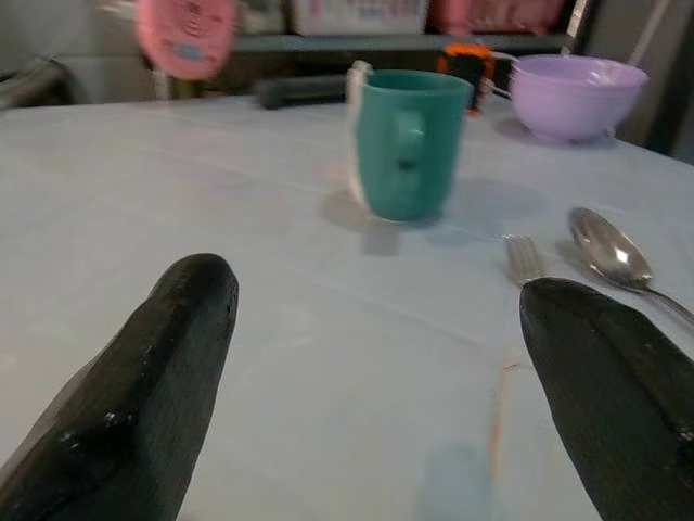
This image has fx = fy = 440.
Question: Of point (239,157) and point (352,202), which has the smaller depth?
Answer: Point (352,202)

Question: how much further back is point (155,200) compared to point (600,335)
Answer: Around 26.7 cm

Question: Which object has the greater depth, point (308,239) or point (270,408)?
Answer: Point (308,239)

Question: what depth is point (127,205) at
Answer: Around 33.0 cm

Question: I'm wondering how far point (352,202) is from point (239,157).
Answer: Around 14.9 cm

